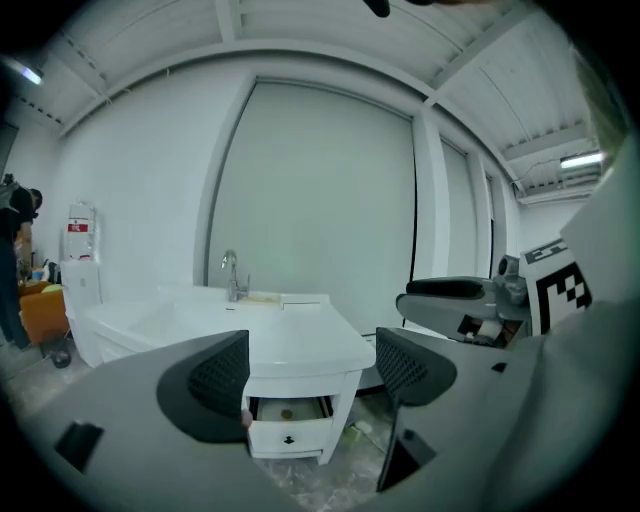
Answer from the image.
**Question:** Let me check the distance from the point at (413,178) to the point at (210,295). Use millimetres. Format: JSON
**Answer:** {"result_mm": 1676}

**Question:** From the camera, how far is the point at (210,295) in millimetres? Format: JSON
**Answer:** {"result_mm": 655}

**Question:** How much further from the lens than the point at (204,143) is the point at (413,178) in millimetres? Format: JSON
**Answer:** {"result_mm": 460}

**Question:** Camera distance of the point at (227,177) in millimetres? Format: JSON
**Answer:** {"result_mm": 815}

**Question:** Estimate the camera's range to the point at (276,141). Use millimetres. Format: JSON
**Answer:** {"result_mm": 864}

